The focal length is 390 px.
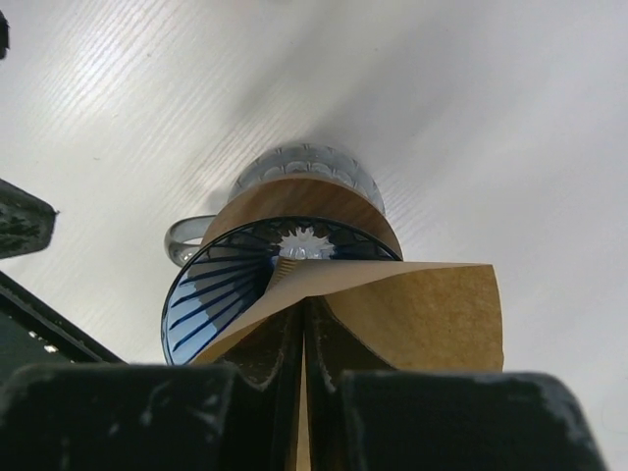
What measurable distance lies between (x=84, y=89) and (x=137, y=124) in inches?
1.55

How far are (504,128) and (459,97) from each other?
0.039 metres

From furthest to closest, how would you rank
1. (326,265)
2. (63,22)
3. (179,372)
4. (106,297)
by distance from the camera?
(106,297) → (63,22) → (326,265) → (179,372)

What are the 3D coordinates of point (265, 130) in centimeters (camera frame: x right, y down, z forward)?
(-3.3, -7.4, 26.3)

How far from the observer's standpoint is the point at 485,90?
0.837ft

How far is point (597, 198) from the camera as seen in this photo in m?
0.280

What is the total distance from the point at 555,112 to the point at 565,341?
190 millimetres

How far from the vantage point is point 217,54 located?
0.247 m

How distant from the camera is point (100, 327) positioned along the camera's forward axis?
316 mm

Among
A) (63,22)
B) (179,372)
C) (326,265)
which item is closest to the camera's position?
(179,372)

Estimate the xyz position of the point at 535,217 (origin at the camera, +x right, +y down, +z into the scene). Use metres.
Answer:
(0.165, -0.016, 0.285)

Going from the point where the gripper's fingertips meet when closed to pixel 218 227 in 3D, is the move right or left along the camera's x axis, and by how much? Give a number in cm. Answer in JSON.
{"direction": "left", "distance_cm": 3.9}

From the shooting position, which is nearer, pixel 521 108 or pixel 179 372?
pixel 179 372

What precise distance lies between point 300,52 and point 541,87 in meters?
0.162

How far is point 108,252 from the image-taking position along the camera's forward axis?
0.962 feet

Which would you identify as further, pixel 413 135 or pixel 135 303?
pixel 135 303

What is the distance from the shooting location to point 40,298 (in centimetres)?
30.6

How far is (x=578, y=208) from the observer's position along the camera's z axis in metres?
0.283

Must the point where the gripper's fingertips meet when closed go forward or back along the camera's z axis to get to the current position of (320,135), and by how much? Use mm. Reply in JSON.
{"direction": "forward", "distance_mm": 116}

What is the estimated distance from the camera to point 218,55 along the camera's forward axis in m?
0.247

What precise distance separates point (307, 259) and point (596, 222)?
249 millimetres

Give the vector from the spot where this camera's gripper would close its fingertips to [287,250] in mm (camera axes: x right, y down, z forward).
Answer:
(-7, -15, 13)

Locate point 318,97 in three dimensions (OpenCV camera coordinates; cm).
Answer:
(0.3, -9.4, 25.6)

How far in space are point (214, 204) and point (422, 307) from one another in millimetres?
194

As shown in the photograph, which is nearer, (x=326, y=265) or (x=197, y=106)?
(x=326, y=265)

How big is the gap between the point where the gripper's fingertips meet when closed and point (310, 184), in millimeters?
50

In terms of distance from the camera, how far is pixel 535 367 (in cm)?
33.0
